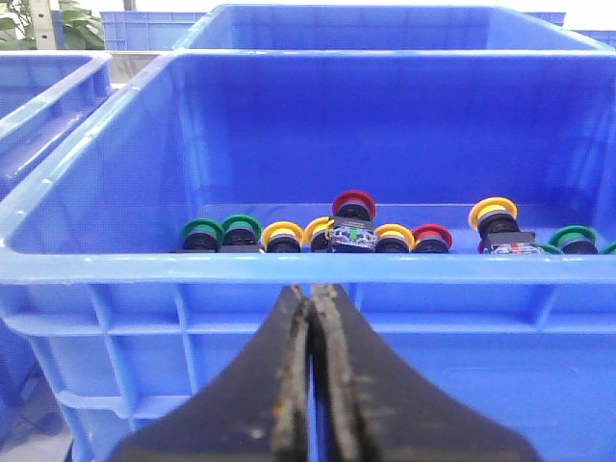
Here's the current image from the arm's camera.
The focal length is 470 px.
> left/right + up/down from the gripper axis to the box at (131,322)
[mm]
65 left and 30 down
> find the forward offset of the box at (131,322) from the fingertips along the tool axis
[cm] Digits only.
6
